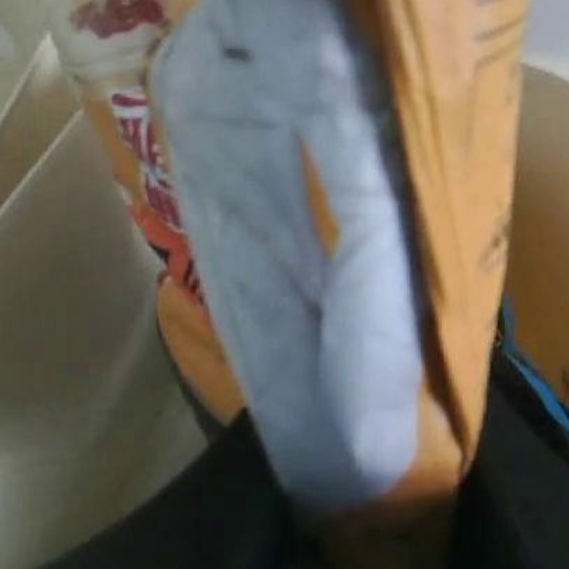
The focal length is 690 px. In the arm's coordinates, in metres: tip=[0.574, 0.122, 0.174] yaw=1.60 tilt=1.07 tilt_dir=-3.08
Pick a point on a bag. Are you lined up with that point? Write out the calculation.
Bag: at (340, 195)
Going straight down, the gripper lands at: (374, 403)
Offset right in the picture ≈ -0.001 m
Offset up in the picture ≈ -0.011 m (measured parallel to the ground, though from here the point appears above the landing spot)
Picture right, in the arm's axes = (cos(yaw), sin(yaw)) = (cos(1.60), sin(1.60)) = (-0.029, 1.000)
Picture up, in the arm's axes = (-sin(yaw), cos(yaw)) = (-1.000, -0.029)
Move = offset right * picture right + offset up * picture up = -0.001 * (-0.029, 1.000) + (-0.011) * (-1.000, -0.029) = (0.011, -0.001) m
Goal = tip + move = (0.574, 0.122) + (0.011, -0.001) = (0.585, 0.121) m
Distance to move = sqrt(0.011^2 + (-0.001)^2) = 0.011 m
Lined up (within 0.02 m)? 0.011 < 0.02, so yes
